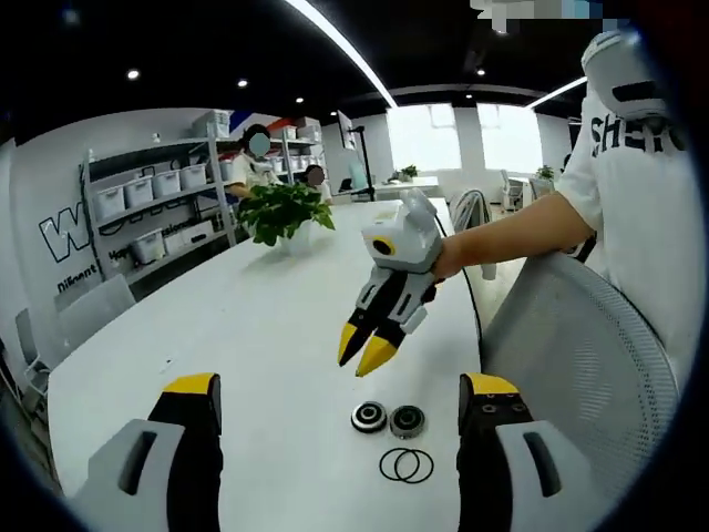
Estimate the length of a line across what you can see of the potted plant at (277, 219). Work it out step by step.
True span ≈ 30.1 cm
Opposite edges: (254, 238), (316, 191)
Span in the image = √((316 - 254)² + (238 - 191)²) = 78 px
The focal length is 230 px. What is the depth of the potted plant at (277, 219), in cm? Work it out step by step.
Depth = focal length × true span / span in the image = 230 × 30.1 / 78 = 88.8 cm
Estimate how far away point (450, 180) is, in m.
5.00
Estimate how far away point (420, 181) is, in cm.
418.8
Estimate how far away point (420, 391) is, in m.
0.28
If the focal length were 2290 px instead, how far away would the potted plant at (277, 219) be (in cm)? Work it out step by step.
Depth = focal length × true span / span in the image = 2290 × 30.1 / 78 = 883.7 cm
